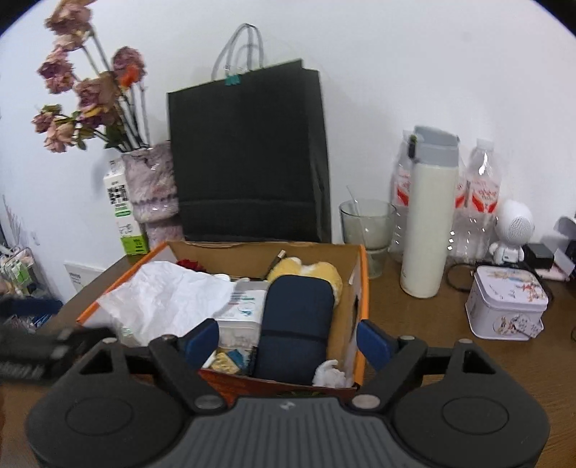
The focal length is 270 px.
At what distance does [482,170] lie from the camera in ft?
1.073

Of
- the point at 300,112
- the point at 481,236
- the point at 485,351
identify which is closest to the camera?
the point at 485,351

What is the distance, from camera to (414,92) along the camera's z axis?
333mm

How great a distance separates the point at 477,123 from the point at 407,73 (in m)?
0.142

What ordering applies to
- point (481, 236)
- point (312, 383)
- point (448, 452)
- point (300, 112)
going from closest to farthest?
1. point (448, 452)
2. point (312, 383)
3. point (300, 112)
4. point (481, 236)

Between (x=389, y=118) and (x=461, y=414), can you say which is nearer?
(x=461, y=414)

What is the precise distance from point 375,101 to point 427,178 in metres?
0.185

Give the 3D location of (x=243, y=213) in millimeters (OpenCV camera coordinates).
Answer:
(-72, -70, 412)

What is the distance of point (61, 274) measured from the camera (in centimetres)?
103.8

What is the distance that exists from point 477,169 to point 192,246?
1.593 ft

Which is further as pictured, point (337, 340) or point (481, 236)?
point (481, 236)

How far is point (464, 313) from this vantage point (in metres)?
0.306

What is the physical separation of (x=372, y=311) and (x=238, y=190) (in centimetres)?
26.4

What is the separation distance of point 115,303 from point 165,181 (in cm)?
26.4

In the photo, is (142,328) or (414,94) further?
(414,94)

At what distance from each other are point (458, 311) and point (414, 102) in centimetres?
32.7

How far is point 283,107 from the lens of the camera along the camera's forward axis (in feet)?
1.028

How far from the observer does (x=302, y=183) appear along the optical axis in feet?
1.167

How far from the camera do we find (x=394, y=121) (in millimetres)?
370

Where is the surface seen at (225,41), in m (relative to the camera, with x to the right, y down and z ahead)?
(-0.119, -0.404, 0.365)

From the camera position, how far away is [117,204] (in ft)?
1.647

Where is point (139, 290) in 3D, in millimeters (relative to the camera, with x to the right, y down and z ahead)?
(-199, 42, 315)

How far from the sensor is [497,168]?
1.040 feet
